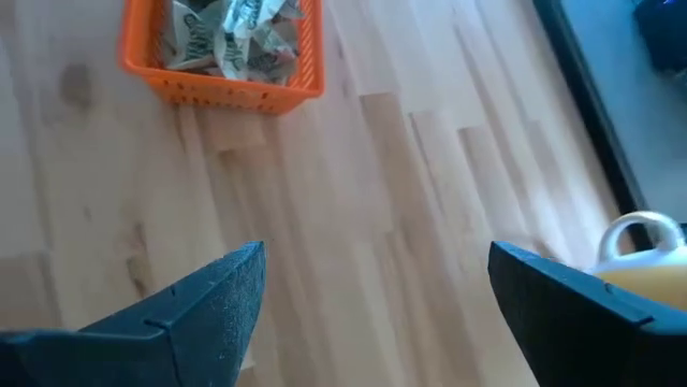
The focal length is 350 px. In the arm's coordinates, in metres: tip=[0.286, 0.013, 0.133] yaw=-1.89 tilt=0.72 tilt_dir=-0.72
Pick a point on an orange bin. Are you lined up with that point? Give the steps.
Orange bin: pixel (185, 87)
Where the gripper would land if lowered vertically: (294, 279)
Gap right in the image ≈ -0.079 m
Gap up in the image ≈ 0.106 m
Image right, in the arm's axes = (cos(yaw), sin(yaw)) = (cos(-1.89), sin(-1.89)) = (-0.314, -0.949)
Image up, in the arm's axes = (-sin(yaw), cos(yaw)) = (0.949, -0.314)
Move = gap right × image right + gap up × image up = -0.079 × (-0.314, -0.949) + 0.106 × (0.949, -0.314) = (0.125, 0.042) m
Goal = tip + move = (0.286, 0.013) + (0.125, 0.042) = (0.411, 0.055) m
Distance to move = √(0.125² + 0.042²) = 0.132 m
Lined up (within 0.02 m)? 0.132 ≥ 0.02, so no
